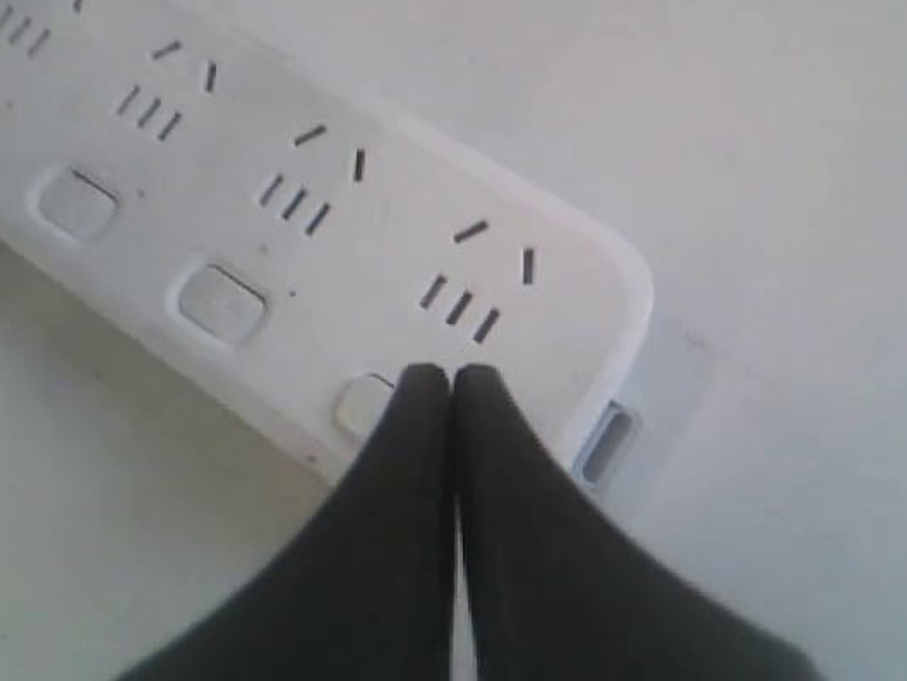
From the end effector fingertips to the long white power strip it is 5.5 cm.
